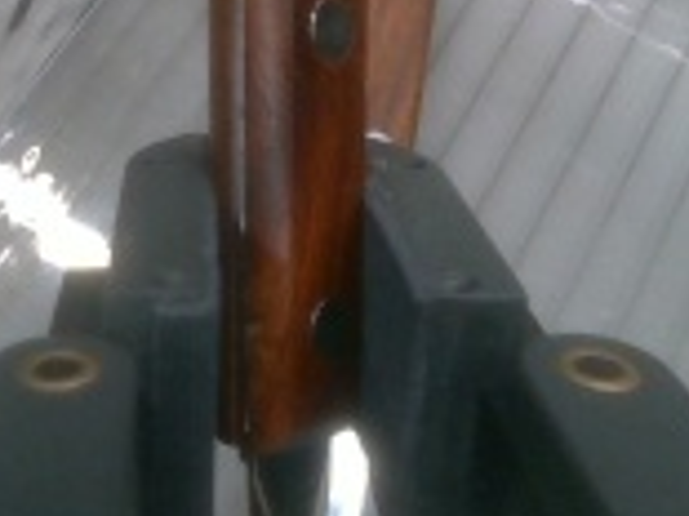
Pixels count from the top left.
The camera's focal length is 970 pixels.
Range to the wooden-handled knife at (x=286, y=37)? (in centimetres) 7.6 centimetres
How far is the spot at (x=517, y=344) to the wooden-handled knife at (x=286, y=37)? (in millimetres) 29 millimetres
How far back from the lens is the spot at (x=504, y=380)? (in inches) 2.9 inches
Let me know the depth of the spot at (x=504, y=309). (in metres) 0.073 metres
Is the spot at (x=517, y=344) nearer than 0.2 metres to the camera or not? Yep
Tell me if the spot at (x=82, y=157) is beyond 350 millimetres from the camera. Nope
